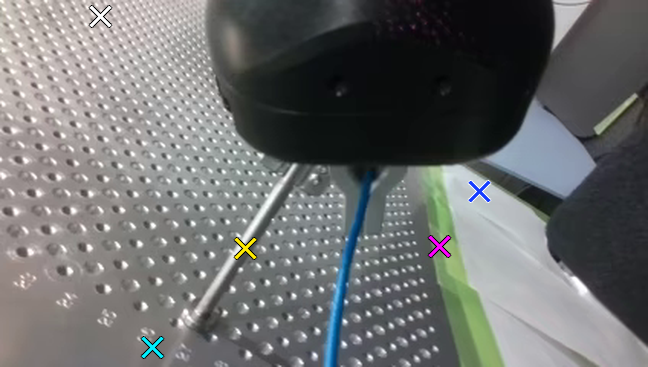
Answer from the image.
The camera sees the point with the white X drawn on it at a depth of 482 mm.
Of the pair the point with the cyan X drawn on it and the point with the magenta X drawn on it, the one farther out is the point with the magenta X drawn on it.
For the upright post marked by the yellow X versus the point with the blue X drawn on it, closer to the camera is the upright post marked by the yellow X.
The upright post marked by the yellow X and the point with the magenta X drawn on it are 318 mm apart.
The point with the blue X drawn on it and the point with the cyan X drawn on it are 648 mm apart.
